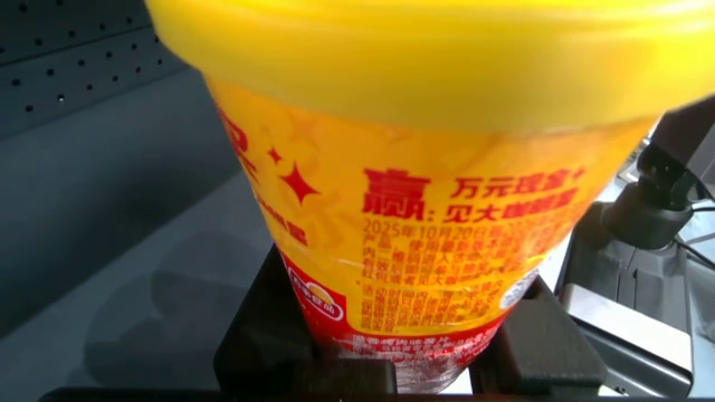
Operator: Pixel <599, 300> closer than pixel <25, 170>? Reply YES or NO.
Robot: NO
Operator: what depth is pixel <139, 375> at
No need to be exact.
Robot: 20 cm
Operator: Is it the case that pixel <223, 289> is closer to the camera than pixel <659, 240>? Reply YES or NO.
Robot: YES
